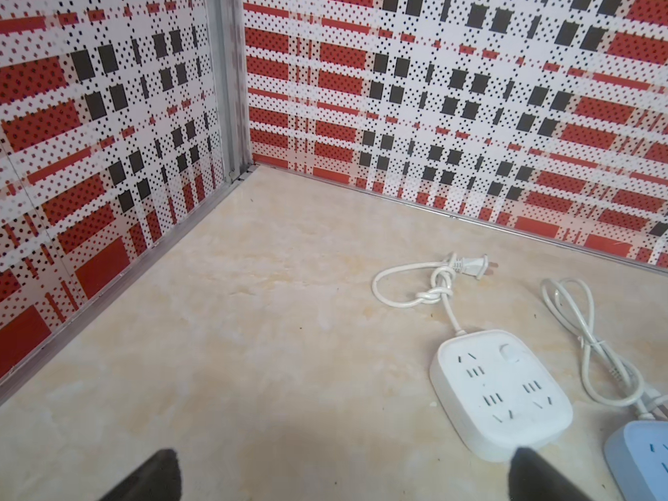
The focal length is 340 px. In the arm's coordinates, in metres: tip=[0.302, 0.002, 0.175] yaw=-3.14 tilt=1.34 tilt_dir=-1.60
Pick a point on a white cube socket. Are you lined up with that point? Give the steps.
White cube socket: pixel (500, 391)
Going straight down, the gripper lands: below the image
Error right in the image ~ 0.153 m
Error up in the image ~ 0.119 m
Image right, in the arm's axes = (cos(yaw), sin(yaw)) = (cos(-3.14), sin(-3.14)) = (-1.000, -0.002)
Image up, in the arm's axes = (-sin(yaw), cos(yaw)) = (0.002, -1.000)
Move = error right * image right + error up * image up = 0.153 * (-1.000, -0.002) + 0.119 * (0.002, -1.000) = (-0.153, -0.119) m
New position = tip + move = (0.302, 0.002) + (-0.153, -0.119) = (0.149, -0.117) m
Length of the move = sqrt((-0.153)**2 + (-0.119)**2) = 0.194 m
Lined up (within 0.02 m)? 0.194 >= 0.02, so no
